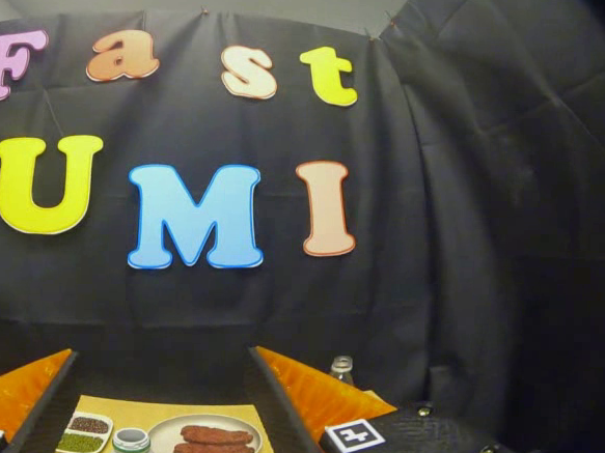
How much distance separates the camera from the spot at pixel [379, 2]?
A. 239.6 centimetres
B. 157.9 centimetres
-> B
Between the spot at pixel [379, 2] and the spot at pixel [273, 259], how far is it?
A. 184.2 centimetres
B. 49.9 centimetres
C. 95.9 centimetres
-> A
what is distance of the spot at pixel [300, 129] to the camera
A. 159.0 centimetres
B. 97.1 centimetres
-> B
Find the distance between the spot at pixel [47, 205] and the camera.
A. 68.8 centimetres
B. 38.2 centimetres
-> A
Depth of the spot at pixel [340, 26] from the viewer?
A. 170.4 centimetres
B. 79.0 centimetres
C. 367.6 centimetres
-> A
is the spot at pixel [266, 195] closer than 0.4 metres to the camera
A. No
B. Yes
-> A
